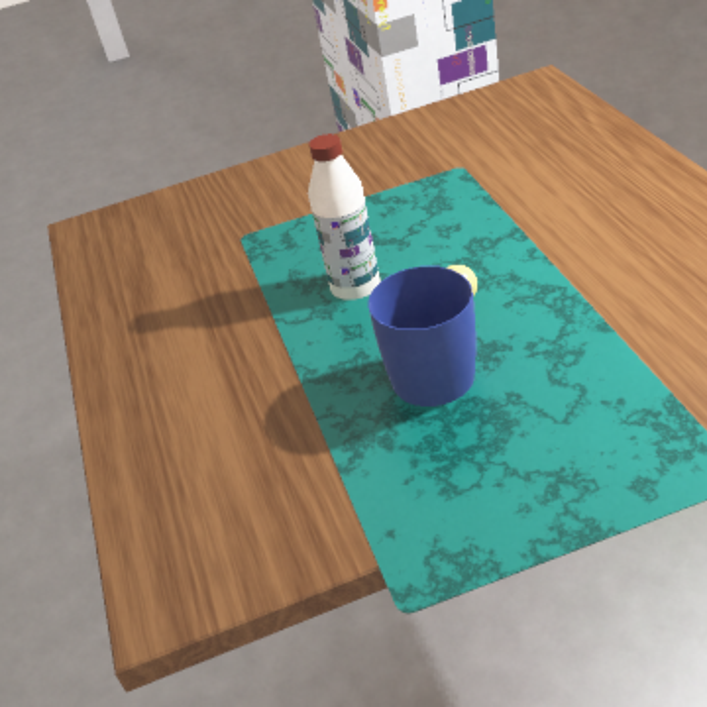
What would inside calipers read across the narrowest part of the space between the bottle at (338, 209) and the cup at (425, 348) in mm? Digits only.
108
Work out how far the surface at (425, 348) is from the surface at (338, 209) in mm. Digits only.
198
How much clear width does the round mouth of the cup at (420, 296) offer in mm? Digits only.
87
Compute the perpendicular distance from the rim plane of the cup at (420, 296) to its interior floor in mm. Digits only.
88
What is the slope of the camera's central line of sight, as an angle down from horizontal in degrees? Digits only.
39
